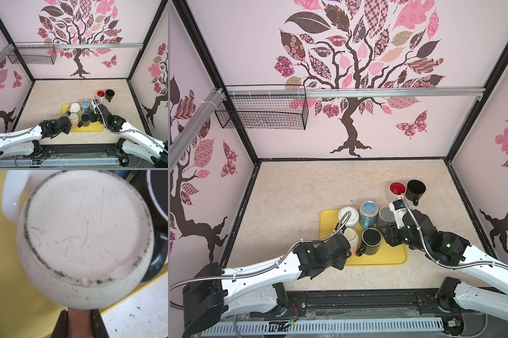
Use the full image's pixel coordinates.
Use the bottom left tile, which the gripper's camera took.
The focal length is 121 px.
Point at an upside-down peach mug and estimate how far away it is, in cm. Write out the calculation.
Pixel: (86, 228)
Opposite edges: (29, 198), (141, 279)
Size in pixels = √((141 - 29)² + (279 - 198)²) = 138 px
Physical size ≈ 7.5 cm
Depth = focal length × physical size / size in pixels = 121 × 7.5 / 138 = 6.6 cm
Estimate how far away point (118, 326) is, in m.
0.174
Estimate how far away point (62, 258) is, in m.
0.061
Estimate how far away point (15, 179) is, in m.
0.098
